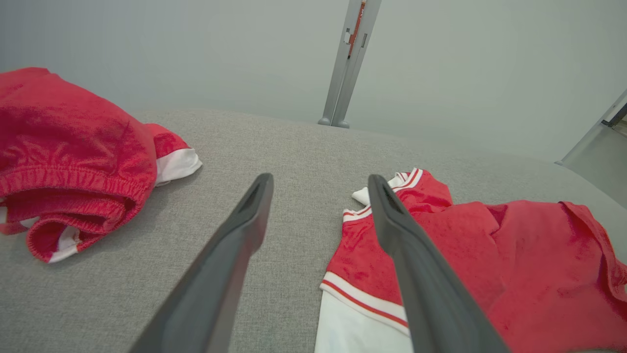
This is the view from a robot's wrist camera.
Measured point to point, the surface at [517, 145] and the surface at [362, 182] are 889 millimetres apart.
Measured from the camera, the surface at [54, 83] is 168 millimetres away.
From the viewpoint of this photo, the surface at [362, 182] is 334 millimetres away.
Between the surface at [180, 236] and the surface at [559, 211], the one that comes first in depth is the surface at [180, 236].
Measured in 3D, the distance from the surface at [447, 106] to the surface at [559, 211] is 528 millimetres.
The surface at [447, 106] lies at roughly 767 millimetres from the camera.
The surface at [517, 145] lies at roughly 874 millimetres from the camera.
Taking depth into account, the surface at [180, 236] and the surface at [54, 83] are 155 millimetres apart.
